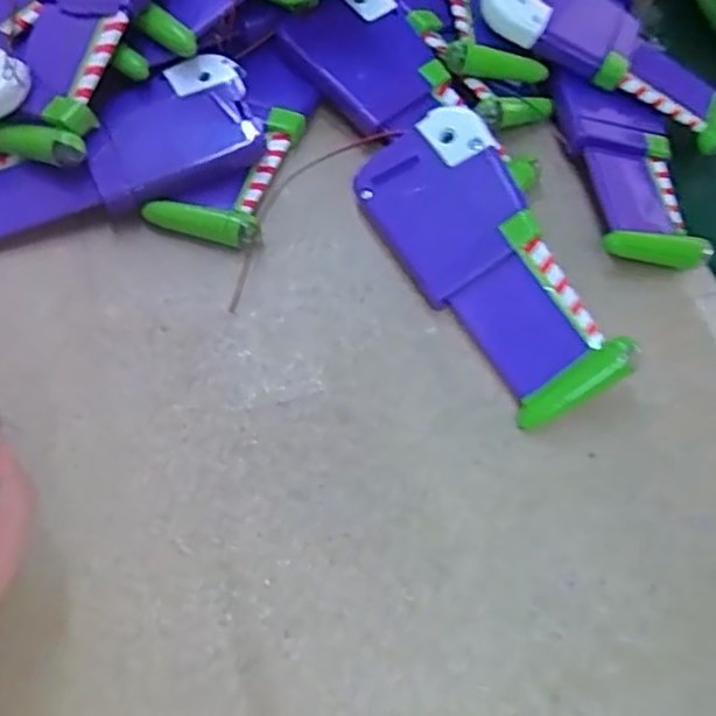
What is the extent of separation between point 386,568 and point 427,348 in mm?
78

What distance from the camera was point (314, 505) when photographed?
0.207m

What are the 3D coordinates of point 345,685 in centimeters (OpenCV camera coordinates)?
(-0.3, 8.8, 18.2)

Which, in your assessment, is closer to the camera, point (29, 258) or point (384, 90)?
point (29, 258)

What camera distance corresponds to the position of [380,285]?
0.250 metres

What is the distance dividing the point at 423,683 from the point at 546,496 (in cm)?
6.8

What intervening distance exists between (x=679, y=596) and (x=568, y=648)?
1.51 inches

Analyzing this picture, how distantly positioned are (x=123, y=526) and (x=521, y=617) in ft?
0.391

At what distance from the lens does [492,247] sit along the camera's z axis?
236 mm

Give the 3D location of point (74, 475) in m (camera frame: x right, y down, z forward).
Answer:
(-0.086, 0.036, 0.205)

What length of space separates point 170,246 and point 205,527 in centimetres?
10.9

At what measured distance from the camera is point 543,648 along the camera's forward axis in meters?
0.192

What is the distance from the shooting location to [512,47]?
0.278 m

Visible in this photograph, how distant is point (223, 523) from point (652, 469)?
13.8 cm

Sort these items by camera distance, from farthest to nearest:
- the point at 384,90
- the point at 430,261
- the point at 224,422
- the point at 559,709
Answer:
1. the point at 384,90
2. the point at 430,261
3. the point at 224,422
4. the point at 559,709

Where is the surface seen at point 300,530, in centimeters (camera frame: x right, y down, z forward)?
(-1.7, 5.2, 20.3)

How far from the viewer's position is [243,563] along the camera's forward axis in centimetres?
19.6

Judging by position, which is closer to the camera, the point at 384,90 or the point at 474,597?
the point at 474,597

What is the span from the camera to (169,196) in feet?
0.826

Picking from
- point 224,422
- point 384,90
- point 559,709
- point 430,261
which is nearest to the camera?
point 559,709

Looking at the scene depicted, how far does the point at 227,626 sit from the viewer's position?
18.7cm

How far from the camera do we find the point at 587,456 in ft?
0.729

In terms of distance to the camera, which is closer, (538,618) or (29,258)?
(538,618)
